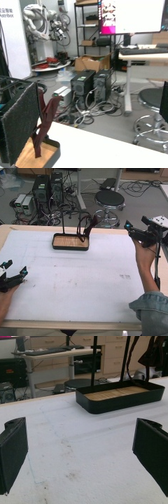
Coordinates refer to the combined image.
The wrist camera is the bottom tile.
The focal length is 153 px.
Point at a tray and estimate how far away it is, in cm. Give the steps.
Location: (121, 399)
Endpoints: (77, 402), (165, 389)
Size in the image = sqrt((165 - 77)^2 + (402 - 389)^2) = 89 px
Physical size ≈ 21.0 cm
Depth = focal length * physical size / size in the image = 153 * 21.0 / 89 = 36.1 cm
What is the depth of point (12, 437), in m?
0.078
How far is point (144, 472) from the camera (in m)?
0.190
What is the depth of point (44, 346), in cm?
241.8
